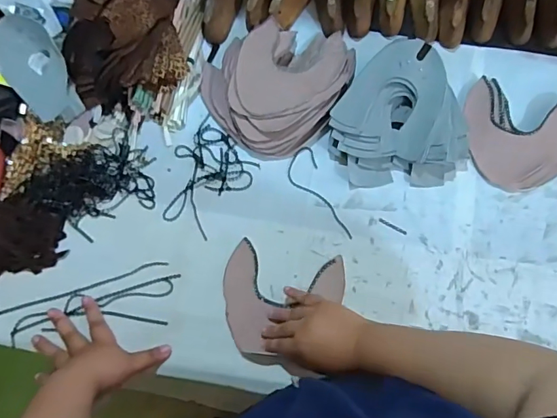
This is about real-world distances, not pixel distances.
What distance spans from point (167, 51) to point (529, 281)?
0.645m

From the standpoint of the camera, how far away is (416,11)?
0.740 meters

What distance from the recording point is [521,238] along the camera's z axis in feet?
2.056

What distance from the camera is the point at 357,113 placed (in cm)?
67.1

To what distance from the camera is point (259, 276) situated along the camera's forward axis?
666 millimetres

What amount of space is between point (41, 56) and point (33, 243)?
0.294 m

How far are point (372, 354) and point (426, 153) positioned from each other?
293 millimetres

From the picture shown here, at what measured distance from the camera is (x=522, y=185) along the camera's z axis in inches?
25.44

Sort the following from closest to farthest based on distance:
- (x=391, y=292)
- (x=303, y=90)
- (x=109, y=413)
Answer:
(x=391, y=292) < (x=303, y=90) < (x=109, y=413)

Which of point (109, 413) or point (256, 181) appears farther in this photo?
point (109, 413)

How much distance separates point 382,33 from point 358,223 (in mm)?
340

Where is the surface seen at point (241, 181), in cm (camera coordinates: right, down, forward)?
(-5.3, -4.4, 71.9)

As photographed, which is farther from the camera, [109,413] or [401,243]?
[109,413]

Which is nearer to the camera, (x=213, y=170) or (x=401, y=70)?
(x=401, y=70)

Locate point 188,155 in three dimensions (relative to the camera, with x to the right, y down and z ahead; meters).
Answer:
(-0.137, -0.085, 0.747)

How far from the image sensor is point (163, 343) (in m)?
0.655

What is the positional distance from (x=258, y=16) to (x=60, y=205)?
0.429m

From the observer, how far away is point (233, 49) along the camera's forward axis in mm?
769

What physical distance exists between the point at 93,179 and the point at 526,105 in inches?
26.82

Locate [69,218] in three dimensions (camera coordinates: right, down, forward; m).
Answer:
(-0.302, 0.012, 0.728)

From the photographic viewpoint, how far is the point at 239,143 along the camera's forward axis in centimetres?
73.8

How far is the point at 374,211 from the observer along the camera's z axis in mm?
670

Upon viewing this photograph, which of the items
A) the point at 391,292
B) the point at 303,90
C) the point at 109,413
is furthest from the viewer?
the point at 109,413
